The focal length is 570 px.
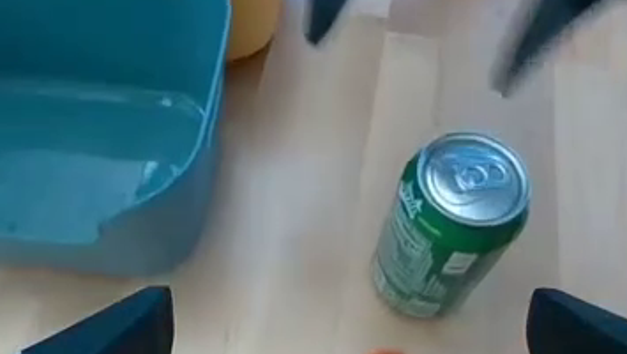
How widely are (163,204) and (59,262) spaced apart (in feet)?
0.342

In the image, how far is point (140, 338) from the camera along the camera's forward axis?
87 mm

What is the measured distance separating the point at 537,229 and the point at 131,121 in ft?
1.001

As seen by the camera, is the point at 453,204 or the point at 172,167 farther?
the point at 172,167

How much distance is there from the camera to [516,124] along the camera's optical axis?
45.9cm

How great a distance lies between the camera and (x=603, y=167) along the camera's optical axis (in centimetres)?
44.0

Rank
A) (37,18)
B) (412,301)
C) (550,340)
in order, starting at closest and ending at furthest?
1. (550,340)
2. (412,301)
3. (37,18)

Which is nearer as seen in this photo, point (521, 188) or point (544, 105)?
point (521, 188)

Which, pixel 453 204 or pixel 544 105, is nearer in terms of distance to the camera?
pixel 453 204

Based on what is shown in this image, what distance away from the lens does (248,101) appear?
17.77 inches

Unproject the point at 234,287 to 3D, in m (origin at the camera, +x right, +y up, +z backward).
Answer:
(-0.052, -0.072, -0.365)

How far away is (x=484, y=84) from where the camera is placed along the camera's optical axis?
1.578ft

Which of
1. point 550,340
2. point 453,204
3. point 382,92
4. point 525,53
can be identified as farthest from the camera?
point 382,92

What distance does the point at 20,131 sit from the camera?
1.371 ft

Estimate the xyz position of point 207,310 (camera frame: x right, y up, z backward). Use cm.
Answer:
(-6.8, -8.5, -35.5)

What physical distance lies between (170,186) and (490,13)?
0.373 meters

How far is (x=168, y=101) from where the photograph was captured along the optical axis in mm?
441

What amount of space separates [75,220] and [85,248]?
0.095m

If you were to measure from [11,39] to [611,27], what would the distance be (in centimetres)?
49.7

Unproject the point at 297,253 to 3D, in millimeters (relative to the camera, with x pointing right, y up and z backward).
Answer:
(-11, -52, -381)

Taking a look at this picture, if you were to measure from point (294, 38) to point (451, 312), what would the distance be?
26.3 cm

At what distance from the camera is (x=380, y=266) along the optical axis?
1.124 ft

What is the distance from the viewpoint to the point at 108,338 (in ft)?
0.257
